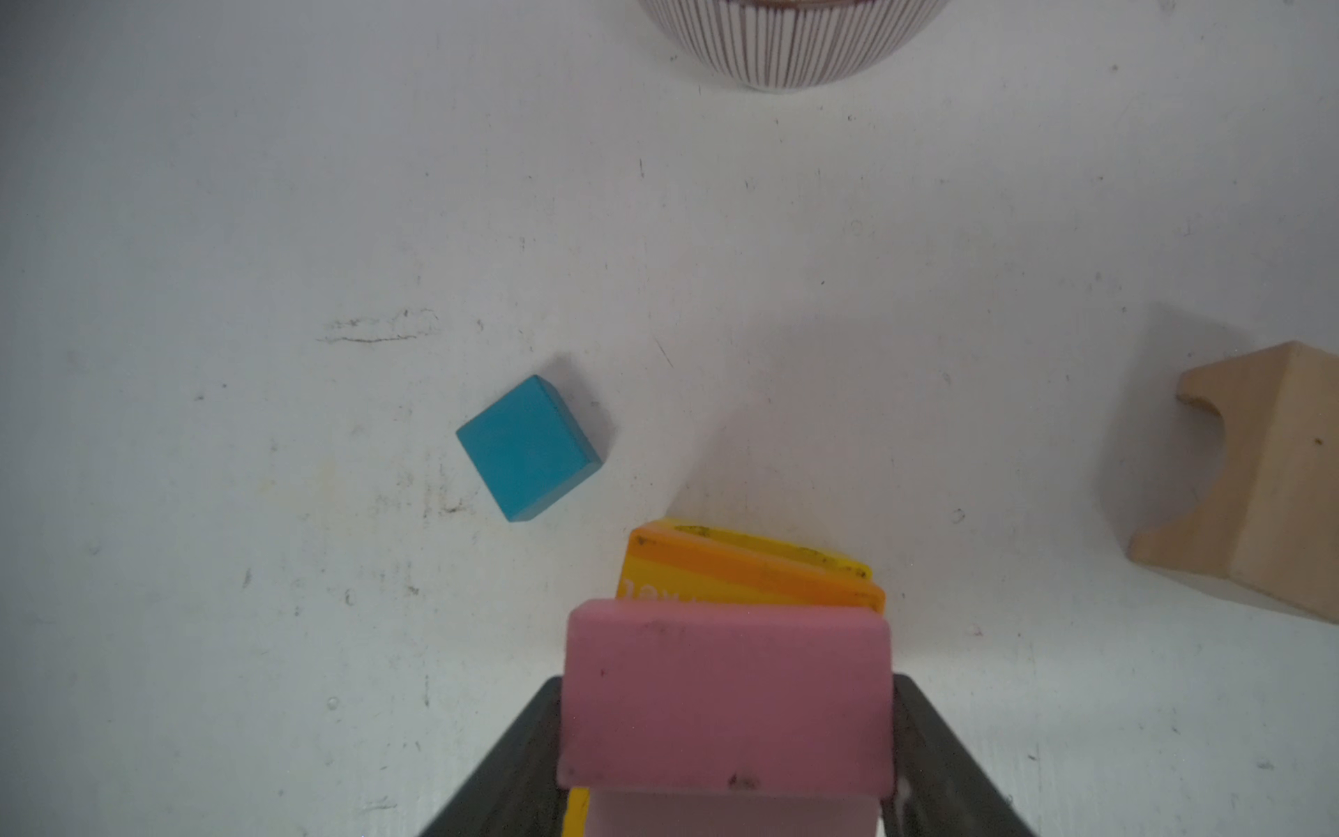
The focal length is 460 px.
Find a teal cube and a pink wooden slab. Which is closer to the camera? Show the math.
Teal cube: pixel (528, 448), depth ≈ 13.3 cm
Pink wooden slab: pixel (724, 724), depth ≈ 8.4 cm
Comparison: 8.4 < 13.3
Closer to the camera: pink wooden slab
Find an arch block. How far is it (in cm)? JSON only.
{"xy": [1261, 492], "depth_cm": 11.1}
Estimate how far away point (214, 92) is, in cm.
16.5
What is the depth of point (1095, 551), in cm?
13.9
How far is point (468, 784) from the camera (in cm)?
6.4
